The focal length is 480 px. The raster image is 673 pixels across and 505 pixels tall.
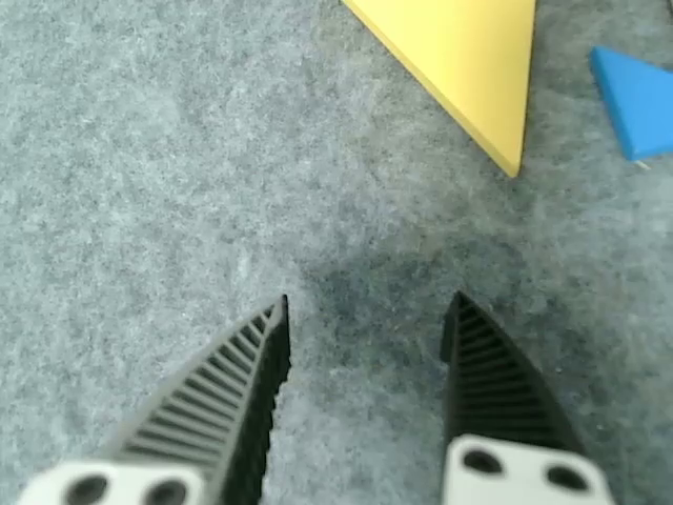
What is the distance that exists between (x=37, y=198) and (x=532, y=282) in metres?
0.167

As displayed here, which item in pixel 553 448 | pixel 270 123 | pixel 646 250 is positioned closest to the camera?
pixel 553 448

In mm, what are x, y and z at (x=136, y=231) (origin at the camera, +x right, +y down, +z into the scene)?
(-63, -5, 158)

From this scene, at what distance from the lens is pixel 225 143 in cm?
15.4

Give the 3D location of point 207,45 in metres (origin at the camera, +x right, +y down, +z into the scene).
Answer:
(-0.040, -0.067, 0.161)

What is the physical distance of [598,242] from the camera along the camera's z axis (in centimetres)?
12.3

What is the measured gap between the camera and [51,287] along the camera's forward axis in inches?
6.49

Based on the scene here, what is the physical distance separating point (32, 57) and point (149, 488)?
178 millimetres

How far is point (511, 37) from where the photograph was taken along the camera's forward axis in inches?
5.07

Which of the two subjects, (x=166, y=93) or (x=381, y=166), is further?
(x=166, y=93)

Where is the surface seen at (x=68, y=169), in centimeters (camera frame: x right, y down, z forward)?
(-9.1, -2.7, 17.0)

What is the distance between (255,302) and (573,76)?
10.9cm

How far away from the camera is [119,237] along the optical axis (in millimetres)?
160

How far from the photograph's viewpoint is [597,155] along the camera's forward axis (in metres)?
0.125

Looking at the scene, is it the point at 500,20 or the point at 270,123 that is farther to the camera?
the point at 270,123

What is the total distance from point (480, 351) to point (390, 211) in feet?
0.162

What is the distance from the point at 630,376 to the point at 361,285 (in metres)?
0.070

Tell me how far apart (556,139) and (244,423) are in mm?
106

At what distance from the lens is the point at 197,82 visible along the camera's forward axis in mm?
160

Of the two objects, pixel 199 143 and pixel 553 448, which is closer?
pixel 553 448

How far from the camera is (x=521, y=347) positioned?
0.409ft

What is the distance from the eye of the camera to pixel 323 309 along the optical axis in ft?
0.451

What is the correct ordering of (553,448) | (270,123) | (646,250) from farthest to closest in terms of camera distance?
1. (270,123)
2. (646,250)
3. (553,448)
